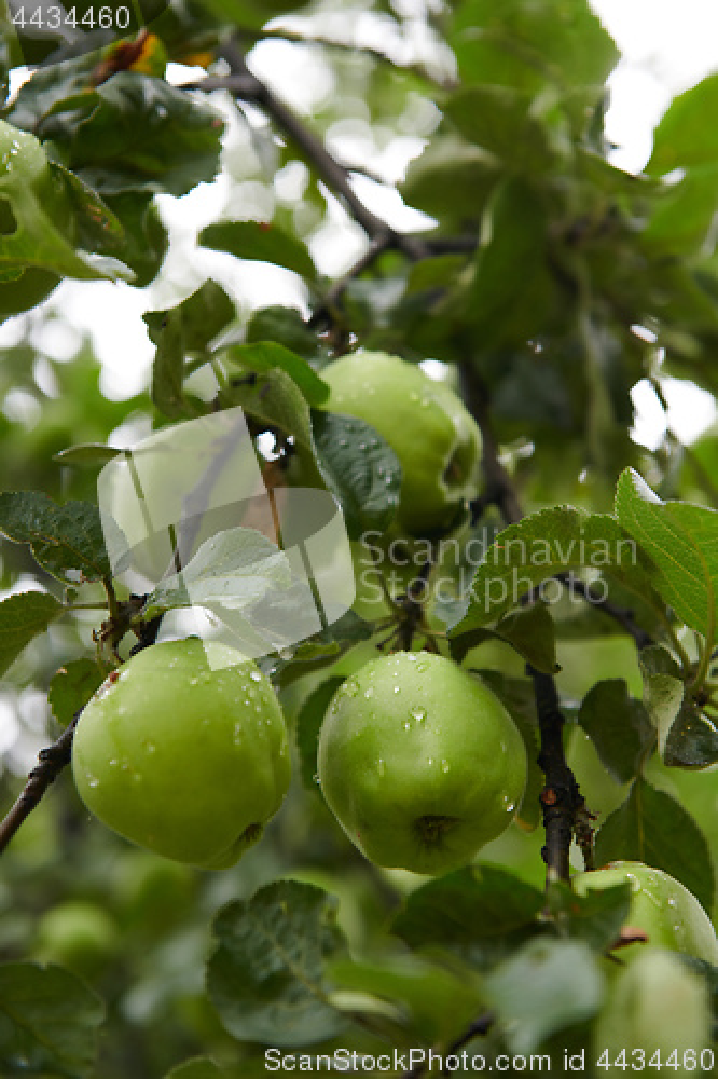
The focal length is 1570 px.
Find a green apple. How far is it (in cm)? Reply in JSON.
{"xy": [184, 752], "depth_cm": 47.6}
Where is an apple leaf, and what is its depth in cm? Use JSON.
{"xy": [550, 560], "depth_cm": 53.5}
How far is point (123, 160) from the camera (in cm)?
62.2
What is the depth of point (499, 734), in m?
0.522
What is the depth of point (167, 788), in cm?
47.6
